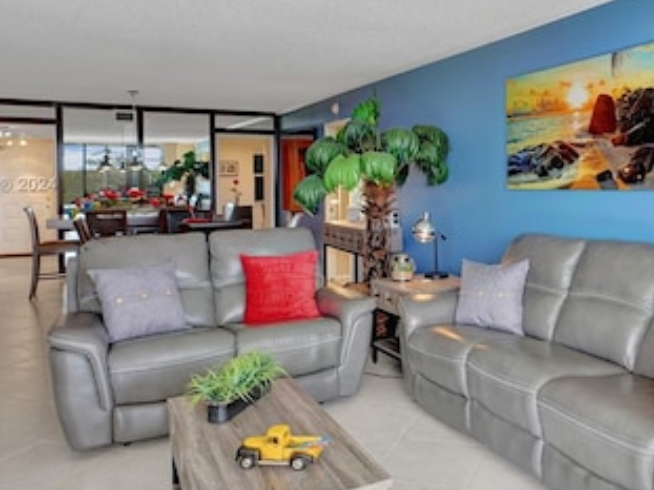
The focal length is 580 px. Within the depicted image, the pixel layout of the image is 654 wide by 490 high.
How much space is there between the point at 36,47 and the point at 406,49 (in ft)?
9.43

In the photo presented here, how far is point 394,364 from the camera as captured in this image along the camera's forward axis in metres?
4.29

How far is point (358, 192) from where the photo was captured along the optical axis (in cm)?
658

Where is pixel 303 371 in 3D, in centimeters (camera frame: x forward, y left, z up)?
(353, 10, -71)

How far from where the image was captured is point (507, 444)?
2.61 meters

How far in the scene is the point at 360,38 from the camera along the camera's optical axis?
4.25m

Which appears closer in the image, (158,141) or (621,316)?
(621,316)

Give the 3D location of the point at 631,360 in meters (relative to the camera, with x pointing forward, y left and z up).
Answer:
(2.47, -1.39, -0.54)

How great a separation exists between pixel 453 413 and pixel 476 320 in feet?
1.72

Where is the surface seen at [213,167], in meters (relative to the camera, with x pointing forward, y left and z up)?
(9.34, 1.63, 1.22)

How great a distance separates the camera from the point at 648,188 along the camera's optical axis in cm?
282

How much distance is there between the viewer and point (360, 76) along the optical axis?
584 centimetres

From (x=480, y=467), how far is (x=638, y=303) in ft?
3.51

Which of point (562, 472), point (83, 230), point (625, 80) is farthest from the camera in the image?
point (83, 230)

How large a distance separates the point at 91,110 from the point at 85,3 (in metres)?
5.27

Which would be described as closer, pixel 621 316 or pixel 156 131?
pixel 621 316

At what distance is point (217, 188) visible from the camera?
968cm

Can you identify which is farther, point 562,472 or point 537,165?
point 537,165

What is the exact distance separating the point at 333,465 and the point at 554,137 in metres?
2.49

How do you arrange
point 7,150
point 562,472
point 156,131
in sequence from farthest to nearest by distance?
point 7,150
point 156,131
point 562,472

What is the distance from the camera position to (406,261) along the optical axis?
4.17 meters

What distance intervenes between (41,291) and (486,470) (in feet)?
22.0

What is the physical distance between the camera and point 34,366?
4.83 metres
